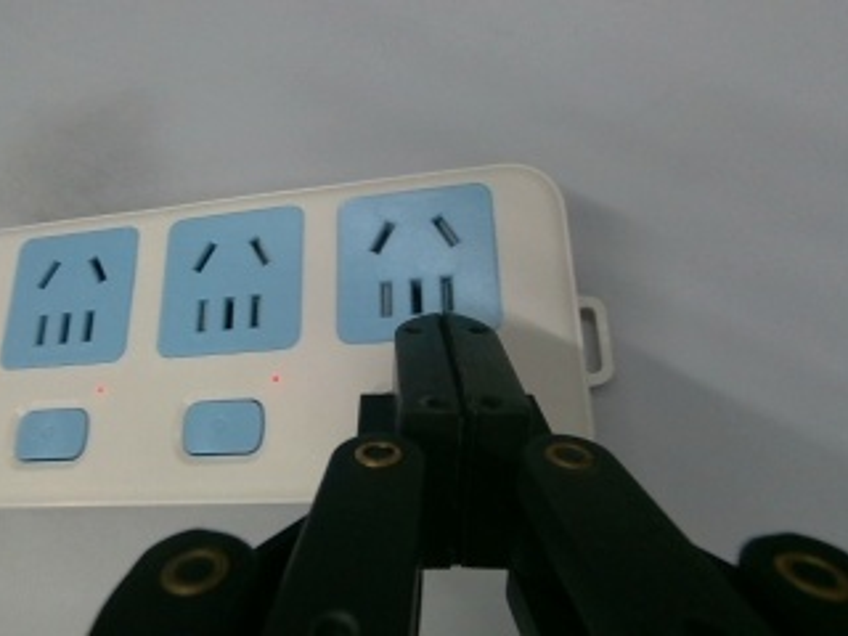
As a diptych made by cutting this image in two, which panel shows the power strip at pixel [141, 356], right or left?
Left

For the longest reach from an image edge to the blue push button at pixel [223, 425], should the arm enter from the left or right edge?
Right

